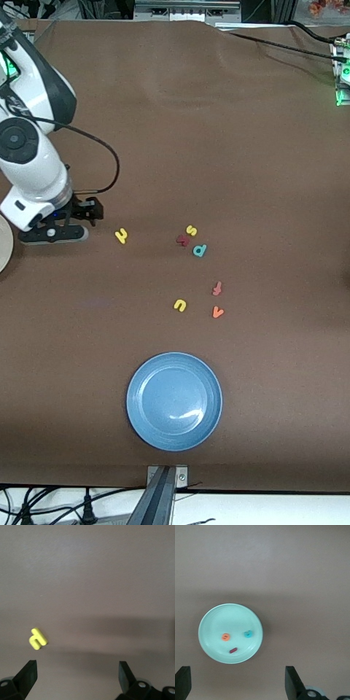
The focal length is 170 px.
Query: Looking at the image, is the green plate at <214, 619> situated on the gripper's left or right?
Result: Left.
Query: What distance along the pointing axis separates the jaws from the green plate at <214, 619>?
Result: Roughly 38.5 centimetres.
